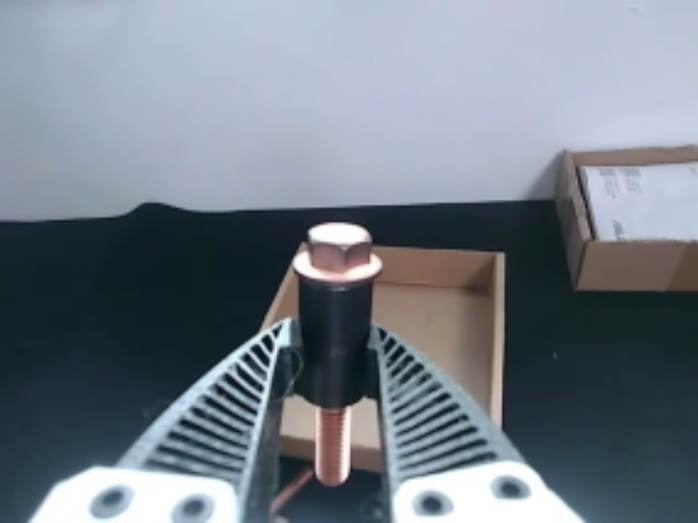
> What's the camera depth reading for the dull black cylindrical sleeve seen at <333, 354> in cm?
12.6 cm
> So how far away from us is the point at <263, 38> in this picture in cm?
38.8 cm
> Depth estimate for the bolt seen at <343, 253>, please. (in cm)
11.8 cm
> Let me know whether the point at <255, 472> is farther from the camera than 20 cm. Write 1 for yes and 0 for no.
0
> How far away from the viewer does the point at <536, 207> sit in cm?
44.1 cm
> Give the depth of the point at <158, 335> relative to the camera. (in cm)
42.0 cm
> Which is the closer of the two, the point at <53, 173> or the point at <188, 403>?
the point at <188, 403>
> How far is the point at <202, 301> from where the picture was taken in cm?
43.7 cm
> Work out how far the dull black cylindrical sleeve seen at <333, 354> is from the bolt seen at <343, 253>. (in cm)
2.7 cm
